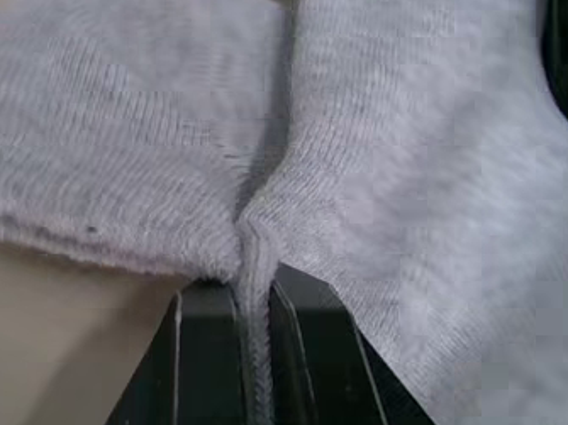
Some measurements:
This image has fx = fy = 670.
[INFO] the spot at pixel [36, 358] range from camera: 9 cm
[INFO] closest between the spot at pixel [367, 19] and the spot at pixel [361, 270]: the spot at pixel [361, 270]
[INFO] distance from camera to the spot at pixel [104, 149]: 9 cm
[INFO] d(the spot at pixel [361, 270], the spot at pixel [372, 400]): 4 cm
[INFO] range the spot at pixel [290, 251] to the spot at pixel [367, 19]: 5 cm
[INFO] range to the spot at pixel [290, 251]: 9 cm
